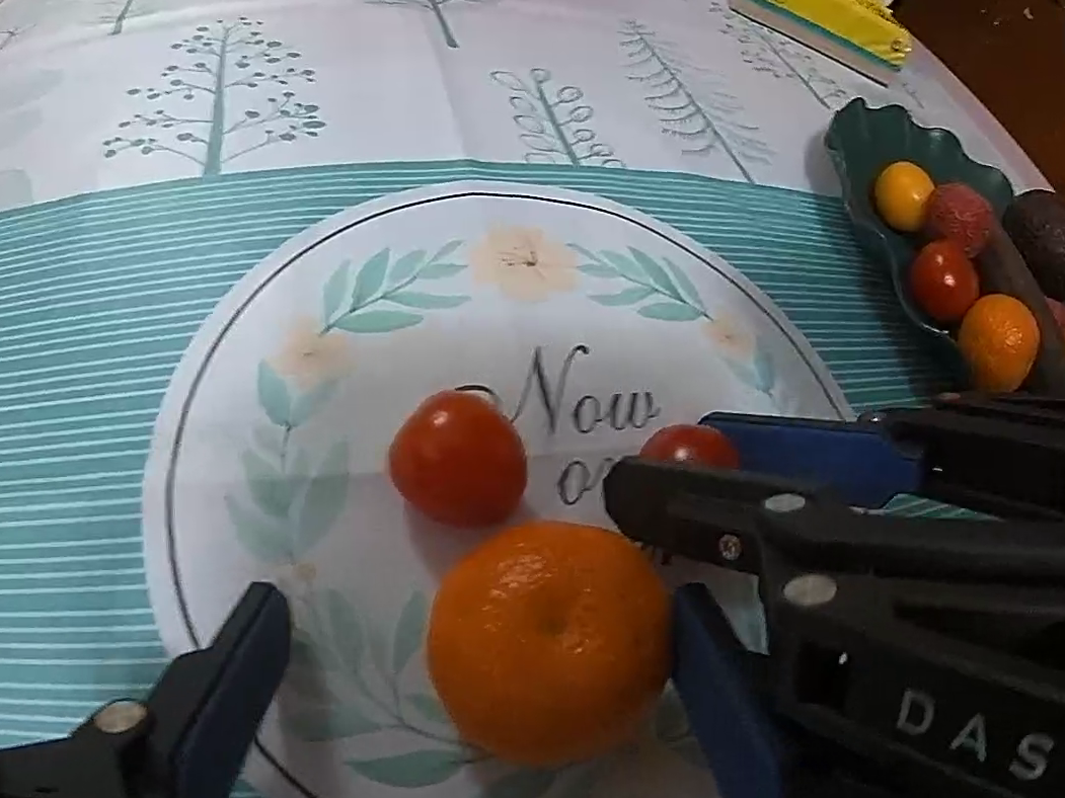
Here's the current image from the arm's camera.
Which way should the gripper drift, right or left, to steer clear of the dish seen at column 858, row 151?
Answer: left
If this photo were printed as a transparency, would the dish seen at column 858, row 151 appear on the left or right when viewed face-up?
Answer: right
